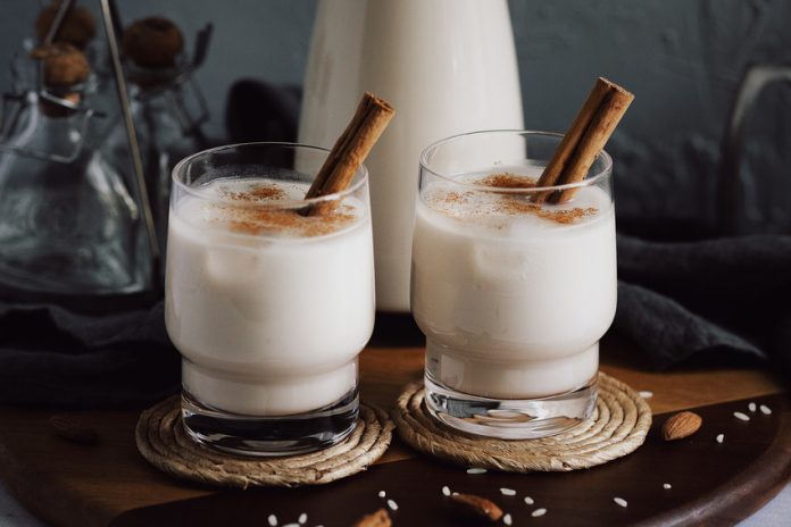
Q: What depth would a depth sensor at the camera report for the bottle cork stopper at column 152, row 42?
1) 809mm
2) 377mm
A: 1)
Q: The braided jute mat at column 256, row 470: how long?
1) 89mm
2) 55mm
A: 1)
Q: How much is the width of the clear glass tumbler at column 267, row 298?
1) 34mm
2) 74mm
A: 2)
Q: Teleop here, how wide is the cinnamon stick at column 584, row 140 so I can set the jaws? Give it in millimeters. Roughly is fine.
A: 14mm.
